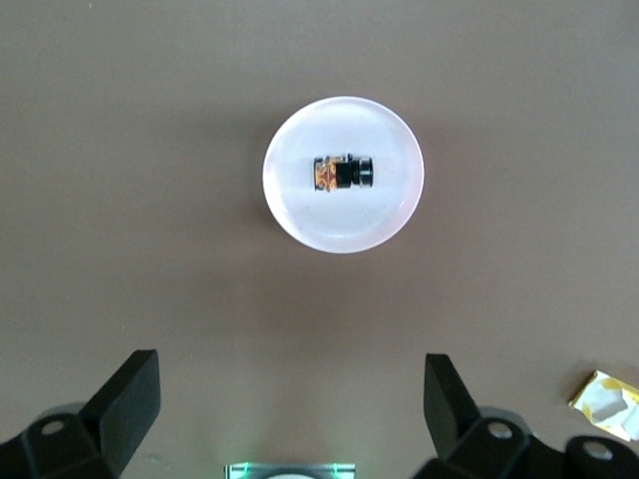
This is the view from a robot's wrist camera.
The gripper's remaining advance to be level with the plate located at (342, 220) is 39 cm.
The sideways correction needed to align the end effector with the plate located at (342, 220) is 3 cm to the right.
